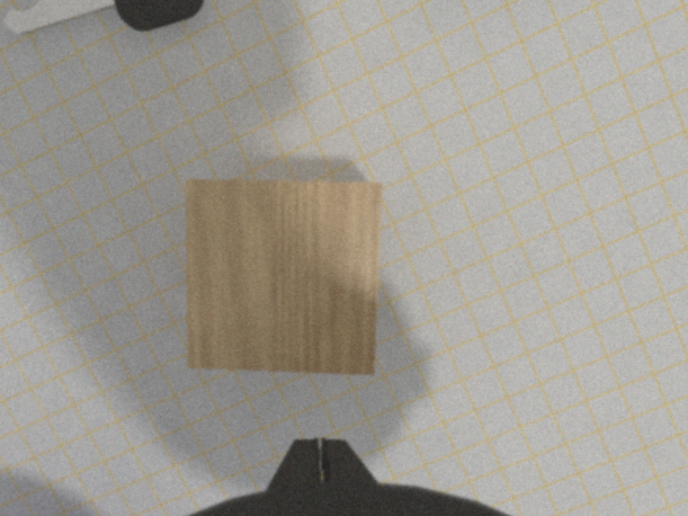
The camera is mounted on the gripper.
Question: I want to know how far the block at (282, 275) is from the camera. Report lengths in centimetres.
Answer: approx. 14.4 cm

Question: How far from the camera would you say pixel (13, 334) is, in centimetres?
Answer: approx. 19.0 cm

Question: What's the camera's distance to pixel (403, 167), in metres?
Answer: approx. 0.187 m

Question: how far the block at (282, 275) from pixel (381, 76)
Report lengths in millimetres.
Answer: approx. 75 mm

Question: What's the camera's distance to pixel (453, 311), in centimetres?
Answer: approx. 19.2 cm

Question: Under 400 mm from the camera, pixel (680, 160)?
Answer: yes

